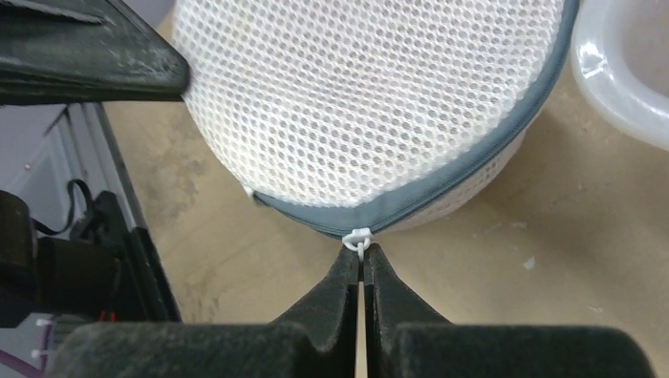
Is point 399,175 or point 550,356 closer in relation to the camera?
point 550,356

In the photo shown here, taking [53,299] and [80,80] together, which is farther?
[53,299]

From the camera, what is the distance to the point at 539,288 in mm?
203

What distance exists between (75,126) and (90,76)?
0.461 m

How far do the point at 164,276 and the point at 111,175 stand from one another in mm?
158

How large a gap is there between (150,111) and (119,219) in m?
0.124

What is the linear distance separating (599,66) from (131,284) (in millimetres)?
379

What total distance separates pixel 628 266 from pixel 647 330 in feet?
0.097

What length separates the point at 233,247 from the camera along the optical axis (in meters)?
0.334

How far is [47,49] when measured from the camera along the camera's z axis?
0.153 meters

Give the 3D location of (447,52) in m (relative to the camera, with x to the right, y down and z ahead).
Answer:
(0.041, -0.049, 0.149)

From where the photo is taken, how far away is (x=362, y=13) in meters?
0.170

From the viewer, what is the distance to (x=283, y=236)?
0.309 metres

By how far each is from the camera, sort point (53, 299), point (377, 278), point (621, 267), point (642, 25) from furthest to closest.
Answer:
point (53, 299) → point (621, 267) → point (642, 25) → point (377, 278)

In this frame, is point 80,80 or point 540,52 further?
point 80,80

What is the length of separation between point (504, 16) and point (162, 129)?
1.253 ft

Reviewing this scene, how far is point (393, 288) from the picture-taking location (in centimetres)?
9.9

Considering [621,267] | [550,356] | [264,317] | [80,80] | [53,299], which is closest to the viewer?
[550,356]

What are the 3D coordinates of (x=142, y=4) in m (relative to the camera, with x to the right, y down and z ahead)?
(-0.228, -0.221, 0.518)

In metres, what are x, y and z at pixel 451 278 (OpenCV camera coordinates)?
(0.067, 0.051, 0.230)

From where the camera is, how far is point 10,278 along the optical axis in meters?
0.299

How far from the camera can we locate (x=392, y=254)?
255mm

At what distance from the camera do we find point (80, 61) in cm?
15.5
